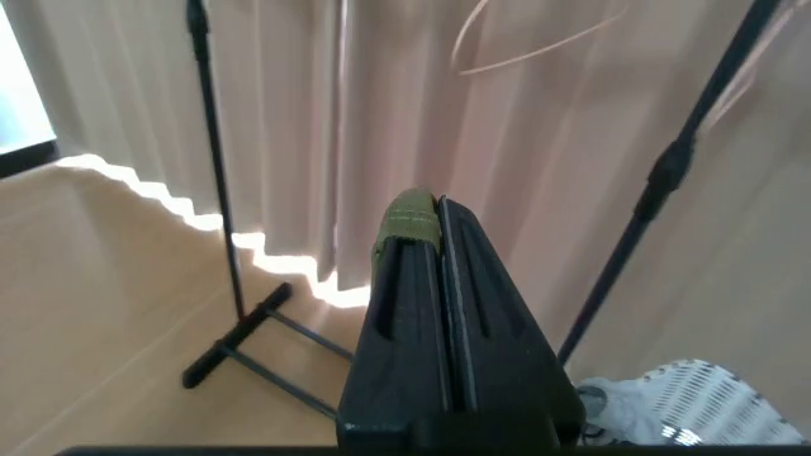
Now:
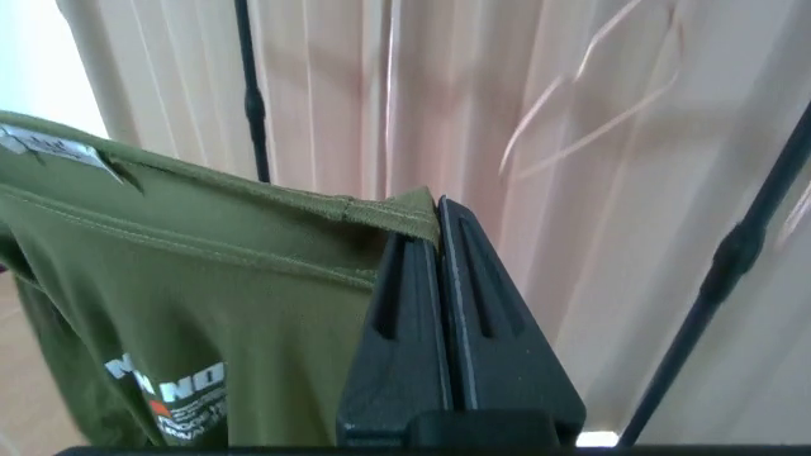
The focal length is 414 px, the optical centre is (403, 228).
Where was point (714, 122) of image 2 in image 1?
[656, 67]
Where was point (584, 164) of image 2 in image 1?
[535, 105]
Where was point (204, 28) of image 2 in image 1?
out of view
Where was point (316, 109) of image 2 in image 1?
[264, 36]
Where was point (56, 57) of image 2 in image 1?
out of view
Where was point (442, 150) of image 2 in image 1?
[397, 87]
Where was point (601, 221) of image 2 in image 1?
[547, 164]
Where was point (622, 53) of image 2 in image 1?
out of view
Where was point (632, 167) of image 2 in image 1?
[580, 111]
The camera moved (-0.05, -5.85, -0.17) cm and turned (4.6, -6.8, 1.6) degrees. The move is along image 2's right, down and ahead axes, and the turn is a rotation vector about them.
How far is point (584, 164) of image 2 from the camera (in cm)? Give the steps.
In image 1: (535, 105)
Lens distortion: small
Corrected for the turn = (535, 105) rotated by (-4.6, 6.8, -1.6) degrees = (585, 131)
Disparity in y = 131 - 164 = -33 px
Pixels from centre = 131 - 228 = -97 px
Depth = (focal length * move down - pixels from centre * move ahead) / disparity = (414 * (-5.85) - (-97) * (-0.17)) / (-33) = (-2421.9 - 16.49) / (-33) = -2438.39 / (-33) = 73.9 cm
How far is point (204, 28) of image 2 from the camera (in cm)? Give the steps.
In image 1: out of view, so can't triangulate
Depth: about 95.0 cm
